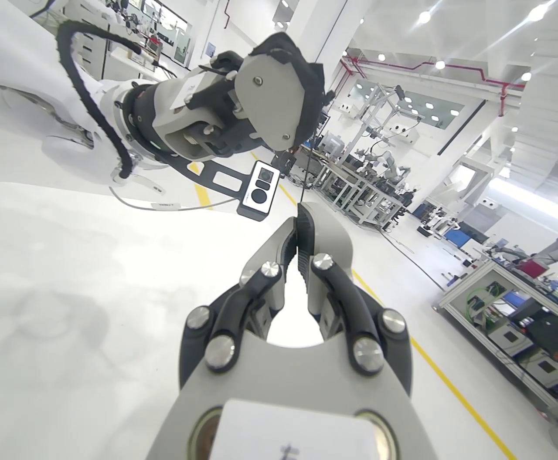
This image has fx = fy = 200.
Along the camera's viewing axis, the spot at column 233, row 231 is 59 centimetres out.
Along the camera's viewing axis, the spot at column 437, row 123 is 607 centimetres out.
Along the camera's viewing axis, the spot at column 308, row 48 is 430 centimetres out.
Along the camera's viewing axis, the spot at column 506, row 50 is 378 centimetres out.
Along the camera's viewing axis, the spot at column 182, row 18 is 514 centimetres out.
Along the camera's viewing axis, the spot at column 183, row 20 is 516 centimetres out.
